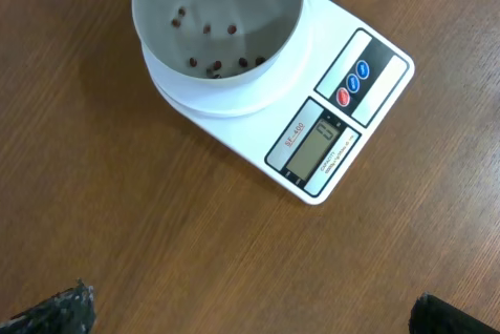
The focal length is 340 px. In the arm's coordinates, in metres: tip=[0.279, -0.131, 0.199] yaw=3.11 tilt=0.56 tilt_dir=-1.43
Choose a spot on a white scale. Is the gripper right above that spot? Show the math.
White scale: at (295, 120)
Going straight down, the gripper lands at: (281, 250)
Gap right in the image ≈ 0.013 m
Gap up in the image ≈ 0.110 m
Image right, in the arm's axes = (cos(yaw), sin(yaw)) = (cos(3.11), sin(3.11)) = (-1.000, 0.032)
Image up, in the arm's axes = (-sin(yaw), cos(yaw)) = (-0.032, -1.000)
Move = gap right × image right + gap up × image up = 0.013 × (-1.000, 0.032) + 0.110 × (-0.032, -1.000) = (-0.017, -0.110) m
Target = tip + move = (0.279, -0.131) + (-0.017, -0.110) = (0.262, -0.241) m
Length of the move = √((-0.017)² + (-0.110)²) = 0.111 m
Lined up (within 0.02 m)? 0.111 ≥ 0.02, so no
